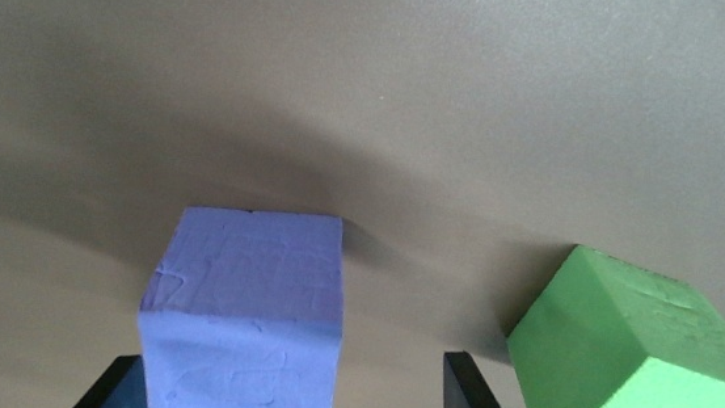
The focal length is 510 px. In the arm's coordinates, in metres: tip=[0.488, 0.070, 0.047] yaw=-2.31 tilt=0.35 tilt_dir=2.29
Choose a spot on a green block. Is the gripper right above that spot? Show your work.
Green block: at (622, 353)
Where the gripper would land: (296, 360)
Error right in the picture ≈ 0.105 m
Error up in the picture ≈ 0.002 m
Picture right, in the arm's axes = (cos(yaw), sin(yaw)) = (cos(-2.31), sin(-2.31)) = (-0.674, -0.739)
Picture up, in the arm's axes = (-sin(yaw), cos(yaw)) = (0.739, -0.674)
Move = error right × picture right + error up × picture up = 0.105 × (-0.674, -0.739) + 0.002 × (0.739, -0.674) = (-0.069, -0.079) m
New position = tip + move = (0.488, 0.070) + (-0.069, -0.079) = (0.419, -0.009) m
Distance to move = √((-0.069)² + (-0.079)²) = 0.105 m
Lined up (within 0.02 m)? 0.105 ≥ 0.02, so no
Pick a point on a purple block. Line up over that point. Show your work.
Purple block: at (240, 318)
Where the gripper would land: (296, 360)
Error right in the picture ≈ -0.014 m
Error up in the picture ≈ 0.023 m
Picture right, in the arm's axes = (cos(yaw), sin(yaw)) = (cos(-2.31), sin(-2.31)) = (-0.674, -0.739)
Picture up, in the arm's axes = (-sin(yaw), cos(yaw)) = (0.739, -0.674)
Move = error right × picture right + error up × picture up = -0.014 × (-0.674, -0.739) + 0.023 × (0.739, -0.674) = (0.026, -0.005) m
New position = tip + move = (0.488, 0.070) + (0.026, -0.005) = (0.514, 0.065) m
Distance to move = √(0.026² + (-0.005)²) = 0.026 m
Lined up already (within 0.02 m)? 0.026 ≥ 0.02, so no
